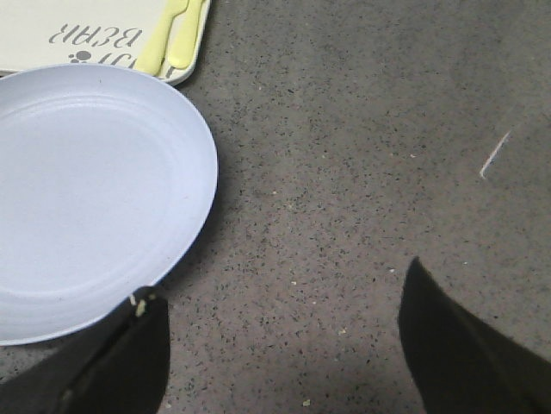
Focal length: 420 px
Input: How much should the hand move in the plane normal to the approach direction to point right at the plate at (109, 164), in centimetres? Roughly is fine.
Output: 13 centimeters to the left, then 2 centimeters down.
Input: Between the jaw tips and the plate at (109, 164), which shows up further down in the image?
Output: The jaw tips.
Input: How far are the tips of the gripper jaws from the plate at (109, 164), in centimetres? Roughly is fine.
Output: About 26 centimeters.
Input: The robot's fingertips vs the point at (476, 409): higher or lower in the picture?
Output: Higher.
